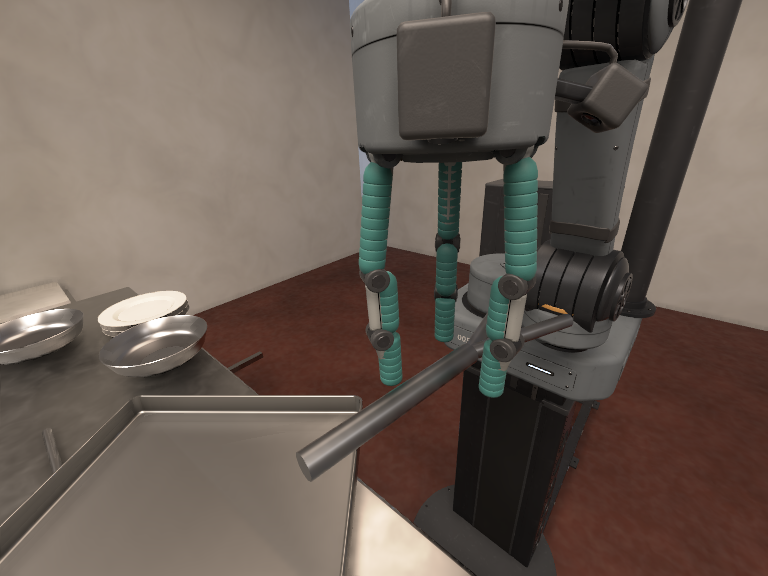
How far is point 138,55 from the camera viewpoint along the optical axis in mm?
2317

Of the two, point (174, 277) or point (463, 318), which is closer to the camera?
point (463, 318)

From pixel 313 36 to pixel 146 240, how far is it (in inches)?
97.74

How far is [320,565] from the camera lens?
47.8 centimetres

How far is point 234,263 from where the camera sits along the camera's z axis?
3.216 metres

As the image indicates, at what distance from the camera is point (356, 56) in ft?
0.499

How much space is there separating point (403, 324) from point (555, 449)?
1986mm

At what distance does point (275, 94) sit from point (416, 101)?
11.868 ft

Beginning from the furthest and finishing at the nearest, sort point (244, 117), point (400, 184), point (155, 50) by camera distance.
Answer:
point (400, 184) > point (244, 117) > point (155, 50)

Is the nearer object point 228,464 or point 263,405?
point 228,464

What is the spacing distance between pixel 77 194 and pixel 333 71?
2.596 metres

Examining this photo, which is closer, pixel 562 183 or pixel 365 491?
pixel 562 183

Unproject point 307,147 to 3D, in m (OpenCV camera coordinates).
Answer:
(-0.808, -1.484, 3.509)

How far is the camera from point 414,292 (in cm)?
329.5

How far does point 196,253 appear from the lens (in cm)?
293.0

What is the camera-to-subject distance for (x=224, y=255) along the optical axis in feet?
10.245

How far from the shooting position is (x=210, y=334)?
2.721 meters

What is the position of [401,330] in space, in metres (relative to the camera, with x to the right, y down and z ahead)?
(0.140, 0.341, 2.667)

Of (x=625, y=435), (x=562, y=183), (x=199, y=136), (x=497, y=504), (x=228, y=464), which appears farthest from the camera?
(x=199, y=136)

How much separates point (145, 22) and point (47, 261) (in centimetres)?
176.9

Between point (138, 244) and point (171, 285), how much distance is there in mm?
416

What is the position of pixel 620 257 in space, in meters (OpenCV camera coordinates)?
(0.282, -0.036, 0.397)

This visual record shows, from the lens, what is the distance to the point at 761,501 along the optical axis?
137.0cm
